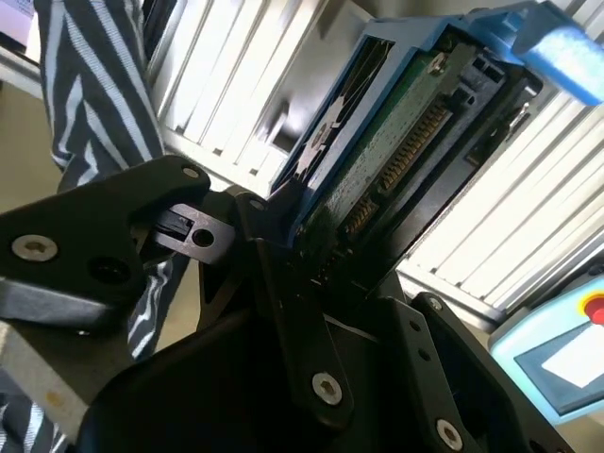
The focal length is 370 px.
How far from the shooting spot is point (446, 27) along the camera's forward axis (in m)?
0.094

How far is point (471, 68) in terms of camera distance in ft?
0.292

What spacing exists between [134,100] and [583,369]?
0.600 meters

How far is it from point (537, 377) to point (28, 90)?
65.2 cm

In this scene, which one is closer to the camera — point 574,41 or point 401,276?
point 574,41

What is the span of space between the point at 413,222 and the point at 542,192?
365mm

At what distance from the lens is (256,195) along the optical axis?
0.121 meters

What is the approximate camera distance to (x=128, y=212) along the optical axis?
79mm

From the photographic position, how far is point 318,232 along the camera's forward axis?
117 mm

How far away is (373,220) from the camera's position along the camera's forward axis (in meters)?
0.105

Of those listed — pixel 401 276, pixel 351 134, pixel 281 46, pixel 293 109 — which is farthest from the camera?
pixel 401 276

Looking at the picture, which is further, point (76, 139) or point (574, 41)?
point (76, 139)

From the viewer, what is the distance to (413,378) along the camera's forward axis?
0.076 meters

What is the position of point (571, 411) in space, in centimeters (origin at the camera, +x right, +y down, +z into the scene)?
(37.3, 25.3, 51.3)

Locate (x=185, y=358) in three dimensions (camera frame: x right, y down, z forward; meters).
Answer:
(-0.020, 0.022, 0.063)

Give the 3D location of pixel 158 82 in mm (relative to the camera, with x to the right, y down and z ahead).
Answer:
(-131, -134, 336)

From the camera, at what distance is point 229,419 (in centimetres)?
5.8

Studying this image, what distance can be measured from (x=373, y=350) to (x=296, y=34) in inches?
11.83

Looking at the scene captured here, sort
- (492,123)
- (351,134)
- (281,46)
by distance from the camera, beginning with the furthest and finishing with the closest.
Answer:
(281,46)
(351,134)
(492,123)

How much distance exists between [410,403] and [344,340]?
0.070 feet

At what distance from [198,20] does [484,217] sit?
343 mm

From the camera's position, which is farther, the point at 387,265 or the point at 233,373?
the point at 387,265

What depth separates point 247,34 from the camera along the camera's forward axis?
1.038 ft
